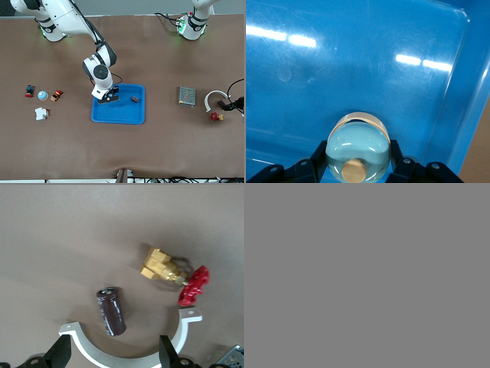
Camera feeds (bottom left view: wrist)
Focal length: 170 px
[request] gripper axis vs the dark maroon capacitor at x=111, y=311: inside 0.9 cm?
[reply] No
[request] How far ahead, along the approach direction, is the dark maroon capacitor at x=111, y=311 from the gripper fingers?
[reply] 5.8 cm in the pointing direction.
